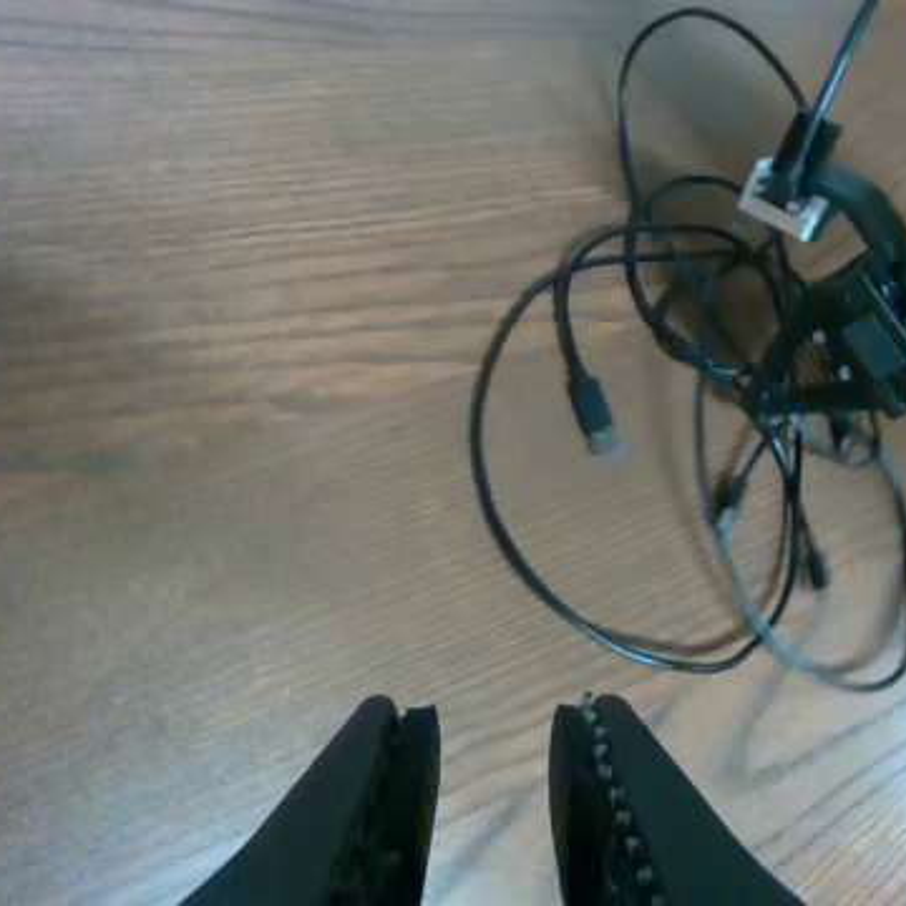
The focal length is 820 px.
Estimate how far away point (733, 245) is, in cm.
50.7
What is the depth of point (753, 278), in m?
0.505
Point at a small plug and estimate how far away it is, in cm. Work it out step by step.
Position in the image: (595, 416)
Opposite edges: (581, 380), (608, 456)
Size in the image = √((608 - 581)² + (456 - 380)²) = 81 px
True size ≈ 4.1 cm
Depth = focal length × true size / size in the image = 820 × 4.1 / 81 = 41.5 cm
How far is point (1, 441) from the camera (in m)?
0.299
